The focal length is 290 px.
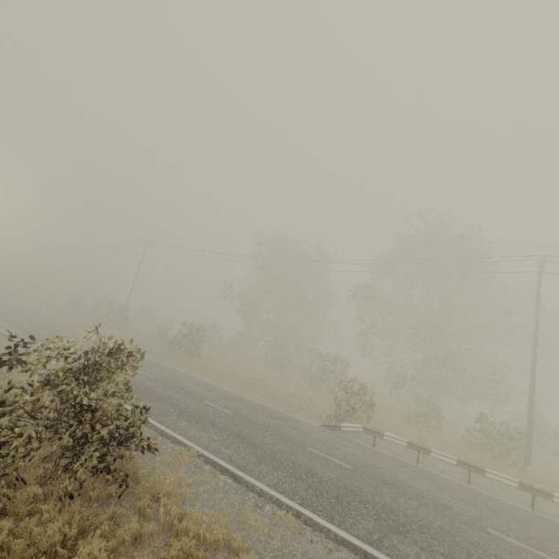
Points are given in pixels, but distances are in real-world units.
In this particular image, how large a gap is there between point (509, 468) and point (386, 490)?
947 cm

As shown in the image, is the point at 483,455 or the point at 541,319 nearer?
the point at 483,455

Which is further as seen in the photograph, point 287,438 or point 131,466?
point 287,438

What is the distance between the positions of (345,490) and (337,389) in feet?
23.8

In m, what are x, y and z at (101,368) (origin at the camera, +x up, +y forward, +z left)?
(-2.24, 7.20, 4.43)

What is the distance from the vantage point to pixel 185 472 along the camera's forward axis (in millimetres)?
8483

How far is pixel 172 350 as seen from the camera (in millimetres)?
26389

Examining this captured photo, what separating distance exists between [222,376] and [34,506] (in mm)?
15523

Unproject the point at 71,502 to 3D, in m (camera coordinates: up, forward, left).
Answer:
(-4.53, 5.83, 4.22)

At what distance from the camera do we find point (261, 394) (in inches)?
775

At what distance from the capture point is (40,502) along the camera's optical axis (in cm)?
633

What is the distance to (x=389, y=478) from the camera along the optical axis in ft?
34.2

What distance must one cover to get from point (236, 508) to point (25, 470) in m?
5.10

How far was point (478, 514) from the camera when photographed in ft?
30.3

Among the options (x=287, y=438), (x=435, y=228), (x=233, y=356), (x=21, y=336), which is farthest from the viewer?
(x=233, y=356)

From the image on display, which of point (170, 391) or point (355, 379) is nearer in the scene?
point (170, 391)

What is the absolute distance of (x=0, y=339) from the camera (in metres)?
18.8

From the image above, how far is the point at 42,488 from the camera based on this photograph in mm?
6813

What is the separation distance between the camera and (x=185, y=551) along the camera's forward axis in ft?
17.3

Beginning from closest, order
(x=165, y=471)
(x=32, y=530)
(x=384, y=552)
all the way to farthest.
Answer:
(x=32, y=530), (x=384, y=552), (x=165, y=471)
